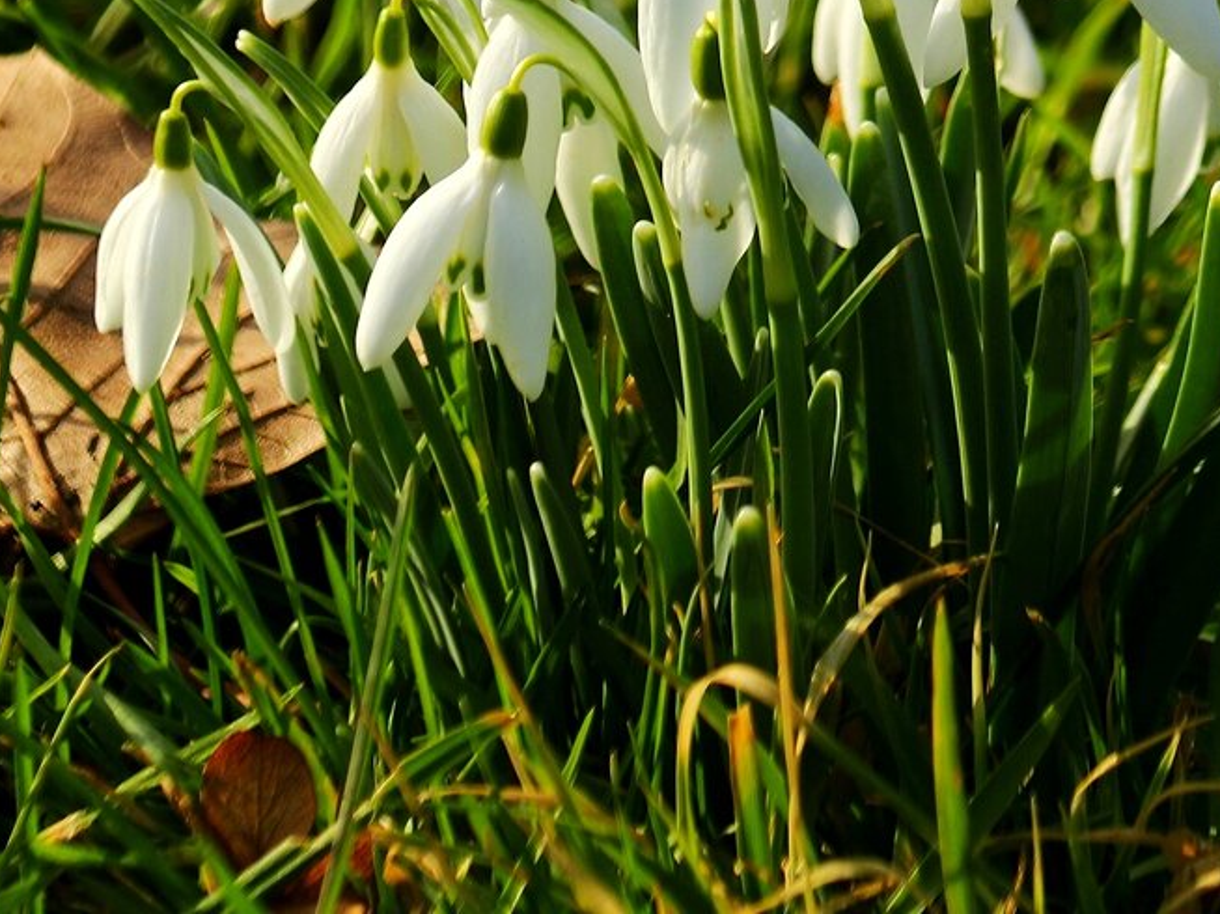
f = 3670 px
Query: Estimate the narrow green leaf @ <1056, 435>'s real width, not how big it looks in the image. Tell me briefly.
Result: Just about 0.6 cm.
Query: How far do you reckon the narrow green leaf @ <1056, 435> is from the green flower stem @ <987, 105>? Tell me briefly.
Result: Around 3.4 cm.
